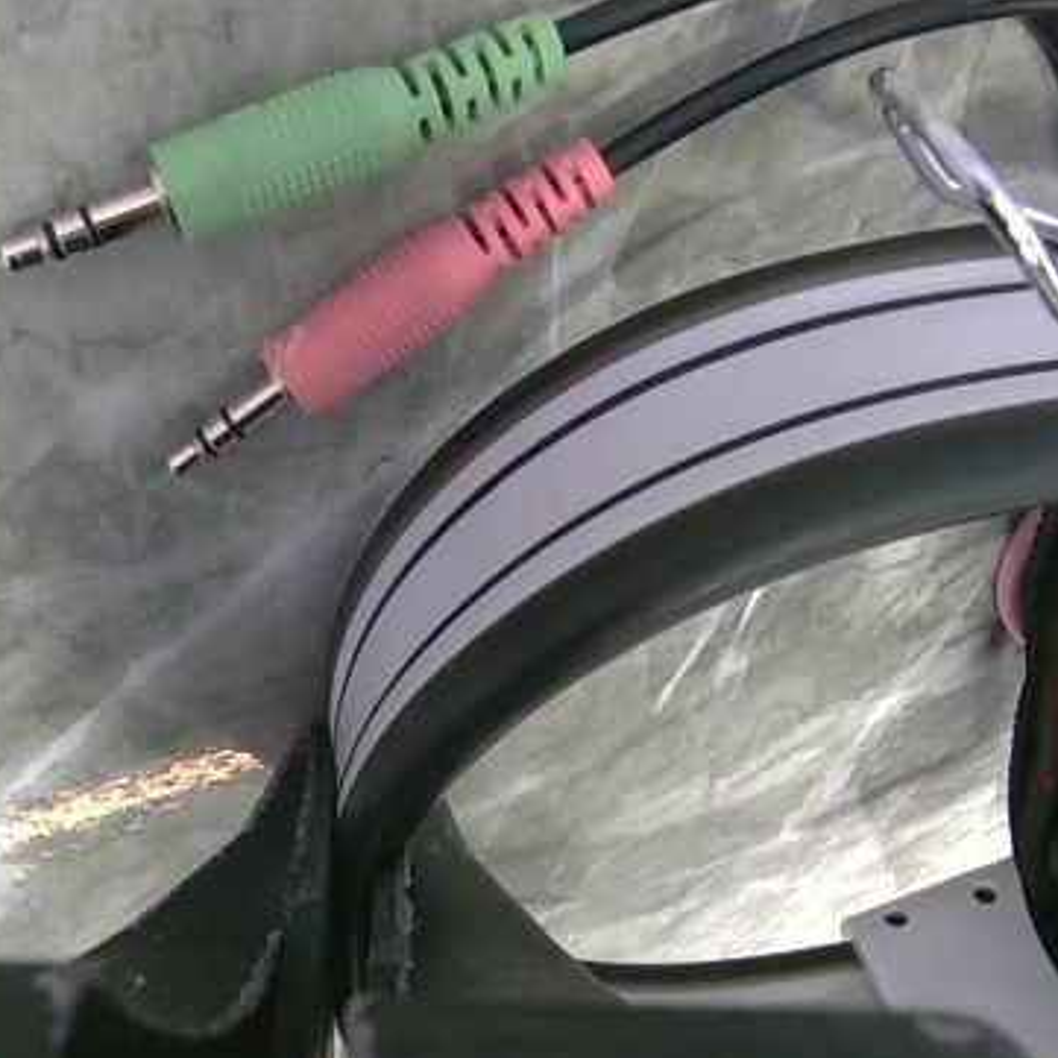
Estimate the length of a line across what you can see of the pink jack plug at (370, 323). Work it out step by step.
Physical size ≈ 5.0 cm
Edges: (171, 470), (599, 157)
Size in the image = √((599 − 171)² + (470 − 157)²) = 530 px
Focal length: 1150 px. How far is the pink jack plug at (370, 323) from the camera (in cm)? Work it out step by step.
Distance from the camera = focal length × physical size / size in the image = 1150 × 5.0 / 530 = 10.8 cm
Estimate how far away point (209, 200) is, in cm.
9.5
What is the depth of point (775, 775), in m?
0.204
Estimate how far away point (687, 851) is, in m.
0.211
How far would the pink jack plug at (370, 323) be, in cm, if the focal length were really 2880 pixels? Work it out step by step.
Distance from the camera = focal length × physical size / size in the image = 2880 × 5.0 / 530 = 27.2 cm
